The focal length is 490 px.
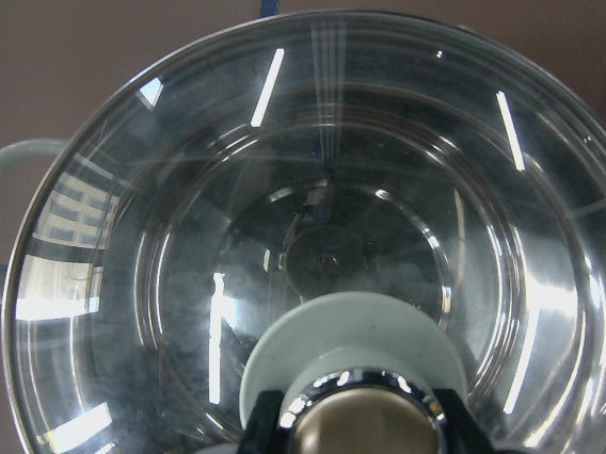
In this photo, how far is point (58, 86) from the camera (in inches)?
11.94

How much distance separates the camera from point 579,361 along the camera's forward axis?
19.5cm

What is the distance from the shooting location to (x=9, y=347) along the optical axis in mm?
174

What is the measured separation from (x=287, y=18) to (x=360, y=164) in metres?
0.086

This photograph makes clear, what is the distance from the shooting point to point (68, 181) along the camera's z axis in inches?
6.76

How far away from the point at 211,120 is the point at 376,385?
0.396 ft

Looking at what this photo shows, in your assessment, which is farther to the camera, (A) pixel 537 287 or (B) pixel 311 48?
(A) pixel 537 287

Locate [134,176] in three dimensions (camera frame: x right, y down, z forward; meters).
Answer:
(-0.063, -0.019, 0.187)

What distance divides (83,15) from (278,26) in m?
0.187

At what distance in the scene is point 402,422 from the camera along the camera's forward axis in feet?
0.391

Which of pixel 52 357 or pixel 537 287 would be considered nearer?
pixel 52 357

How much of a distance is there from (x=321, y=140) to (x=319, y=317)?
0.099 m

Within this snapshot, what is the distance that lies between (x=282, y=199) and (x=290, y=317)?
0.347 feet

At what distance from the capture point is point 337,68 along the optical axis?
0.184m

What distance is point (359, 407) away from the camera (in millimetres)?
120

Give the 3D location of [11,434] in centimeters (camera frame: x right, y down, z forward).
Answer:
(-19.3, 13.7, 33.0)

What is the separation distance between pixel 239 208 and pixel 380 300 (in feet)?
0.355

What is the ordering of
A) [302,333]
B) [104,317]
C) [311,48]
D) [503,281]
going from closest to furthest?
1. [302,333]
2. [311,48]
3. [104,317]
4. [503,281]

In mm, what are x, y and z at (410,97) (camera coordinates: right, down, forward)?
(42, -51, 193)

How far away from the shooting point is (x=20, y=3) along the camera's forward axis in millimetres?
298

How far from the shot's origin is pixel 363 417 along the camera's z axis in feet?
0.393

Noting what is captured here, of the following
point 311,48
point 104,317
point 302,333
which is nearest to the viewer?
point 302,333

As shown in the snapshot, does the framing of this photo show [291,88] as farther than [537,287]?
No
